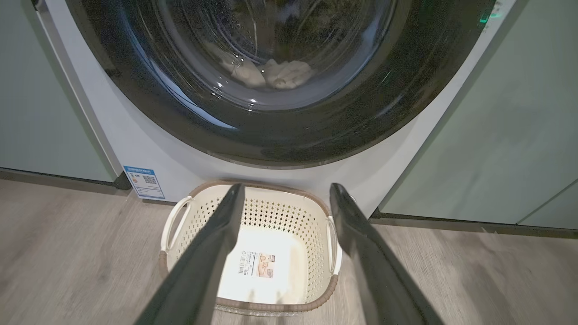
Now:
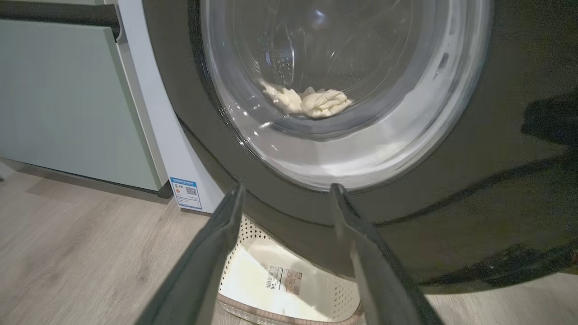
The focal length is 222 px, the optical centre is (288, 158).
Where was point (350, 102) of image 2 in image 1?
[315, 72]
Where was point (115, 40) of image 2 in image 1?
[35, 8]
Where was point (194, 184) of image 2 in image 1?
[152, 172]
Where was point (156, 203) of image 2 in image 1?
[114, 196]
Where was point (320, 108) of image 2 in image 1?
[284, 80]
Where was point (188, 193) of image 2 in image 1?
[147, 182]
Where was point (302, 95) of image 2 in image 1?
[264, 67]
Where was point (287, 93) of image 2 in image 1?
[247, 65]
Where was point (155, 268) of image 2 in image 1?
[117, 265]
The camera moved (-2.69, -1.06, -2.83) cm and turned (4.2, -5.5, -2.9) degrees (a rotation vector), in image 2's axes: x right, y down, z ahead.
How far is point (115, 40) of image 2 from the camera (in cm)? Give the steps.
Match in image 1: (35, 8)
Lens distortion: too large to triangulate
Depth by eye ≈ 34.6 cm
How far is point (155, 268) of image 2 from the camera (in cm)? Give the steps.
Match in image 1: (117, 265)
Lens distortion: too large to triangulate
Depth by eye ≈ 51.8 cm
